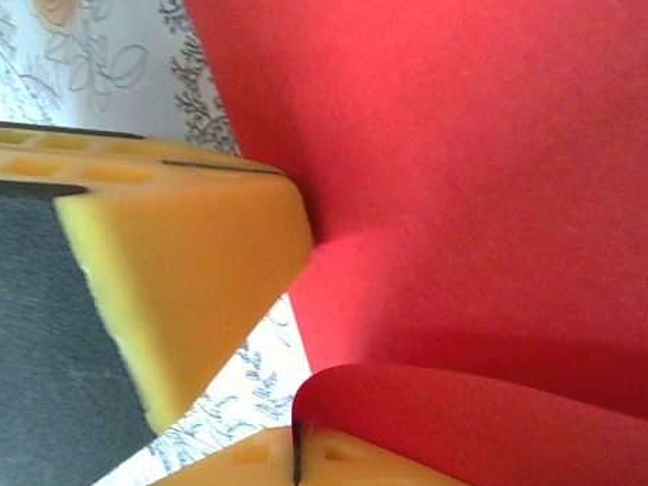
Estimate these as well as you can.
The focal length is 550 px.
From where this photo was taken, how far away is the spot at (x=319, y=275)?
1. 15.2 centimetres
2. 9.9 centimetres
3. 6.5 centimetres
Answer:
2
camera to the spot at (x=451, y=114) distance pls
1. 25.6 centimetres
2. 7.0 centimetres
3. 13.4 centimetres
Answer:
2
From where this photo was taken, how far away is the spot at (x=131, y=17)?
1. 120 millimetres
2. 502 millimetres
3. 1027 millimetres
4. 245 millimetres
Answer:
1
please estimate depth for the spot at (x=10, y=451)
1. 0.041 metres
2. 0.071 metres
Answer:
2
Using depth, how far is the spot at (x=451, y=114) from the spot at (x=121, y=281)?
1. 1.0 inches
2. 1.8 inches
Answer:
2
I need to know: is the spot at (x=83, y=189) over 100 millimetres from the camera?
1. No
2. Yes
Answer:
1
